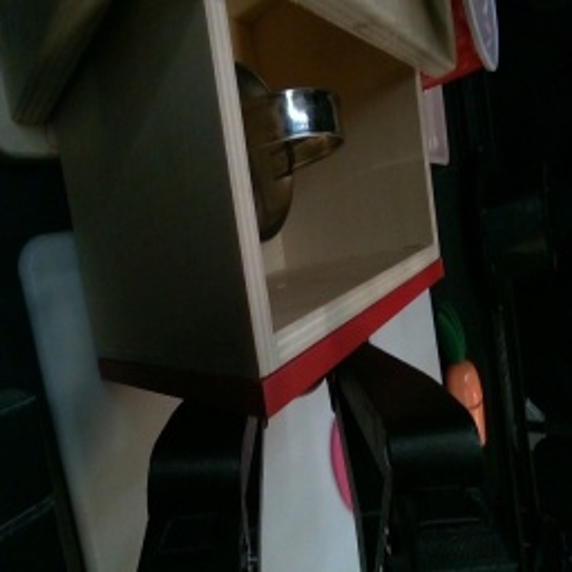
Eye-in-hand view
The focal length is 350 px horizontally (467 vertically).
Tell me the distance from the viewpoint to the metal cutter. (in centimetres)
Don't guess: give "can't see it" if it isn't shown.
12.7 cm.
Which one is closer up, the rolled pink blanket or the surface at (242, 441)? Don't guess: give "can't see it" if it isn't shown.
can't see it
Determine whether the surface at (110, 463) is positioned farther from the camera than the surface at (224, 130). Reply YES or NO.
YES.
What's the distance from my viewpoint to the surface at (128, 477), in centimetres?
13.0 cm.
